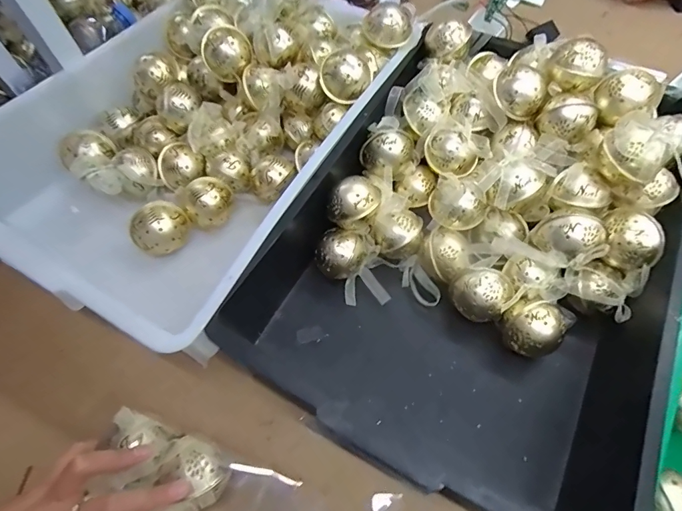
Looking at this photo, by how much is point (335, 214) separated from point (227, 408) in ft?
0.70

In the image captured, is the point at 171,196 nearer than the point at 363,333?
No

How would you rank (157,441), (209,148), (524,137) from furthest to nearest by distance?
(209,148), (524,137), (157,441)

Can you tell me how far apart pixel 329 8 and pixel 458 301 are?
0.41 metres

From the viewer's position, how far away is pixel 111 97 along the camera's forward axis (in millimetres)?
509

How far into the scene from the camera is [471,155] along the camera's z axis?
1.419 feet

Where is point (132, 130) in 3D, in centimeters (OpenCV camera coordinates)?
(-26.2, -15.7, 50.6)

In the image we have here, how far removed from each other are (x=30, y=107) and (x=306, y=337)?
15.24 inches

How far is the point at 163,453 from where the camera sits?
1.083 ft

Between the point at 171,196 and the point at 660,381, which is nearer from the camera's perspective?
the point at 660,381

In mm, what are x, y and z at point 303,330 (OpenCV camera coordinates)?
(-40, 79, 425)

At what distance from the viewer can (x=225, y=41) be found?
0.47 m

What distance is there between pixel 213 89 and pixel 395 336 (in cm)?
38.6

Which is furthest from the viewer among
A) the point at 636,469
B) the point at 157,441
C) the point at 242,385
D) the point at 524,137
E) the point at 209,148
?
the point at 209,148

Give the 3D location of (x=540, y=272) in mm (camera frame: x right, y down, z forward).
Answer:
(197, 17, 398)

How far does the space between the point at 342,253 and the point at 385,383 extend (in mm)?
136

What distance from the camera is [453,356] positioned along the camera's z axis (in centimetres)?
41.4

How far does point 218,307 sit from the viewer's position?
1.080ft

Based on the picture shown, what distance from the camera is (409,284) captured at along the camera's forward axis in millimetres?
442

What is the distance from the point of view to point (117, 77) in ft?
1.63

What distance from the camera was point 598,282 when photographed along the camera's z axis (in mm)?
393

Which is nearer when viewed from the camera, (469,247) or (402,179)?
(469,247)

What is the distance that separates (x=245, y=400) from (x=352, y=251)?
179mm
